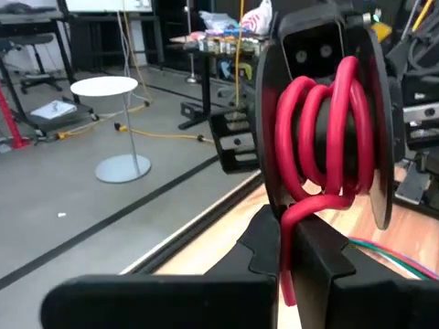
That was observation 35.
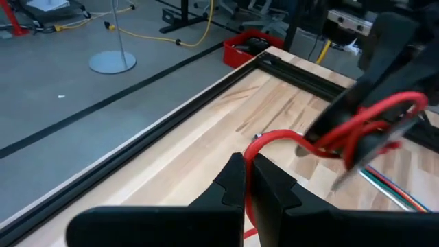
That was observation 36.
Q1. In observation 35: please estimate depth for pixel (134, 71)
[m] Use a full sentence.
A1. The image puts pixel (134, 71) at a depth of 4.985 m.

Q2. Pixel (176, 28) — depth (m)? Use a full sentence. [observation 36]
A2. Relative to the camera, pixel (176, 28) sits at a depth of 2.865 m.

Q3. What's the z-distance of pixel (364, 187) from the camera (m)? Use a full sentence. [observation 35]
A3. Relative to the camera, pixel (364, 187) sits at a depth of 0.097 m.

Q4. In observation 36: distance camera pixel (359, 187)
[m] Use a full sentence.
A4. The z-distance from the camera to pixel (359, 187) is 0.416 m.

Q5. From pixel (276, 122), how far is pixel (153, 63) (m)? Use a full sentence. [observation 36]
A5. A straight line from pixel (276, 122) to pixel (153, 63) would be 1.954 m long.

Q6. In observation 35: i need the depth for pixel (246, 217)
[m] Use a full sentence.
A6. In camera coordinates, pixel (246, 217) has a depth of 0.623 m.

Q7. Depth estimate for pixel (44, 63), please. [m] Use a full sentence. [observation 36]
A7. The image puts pixel (44, 63) at a depth of 1.963 m.

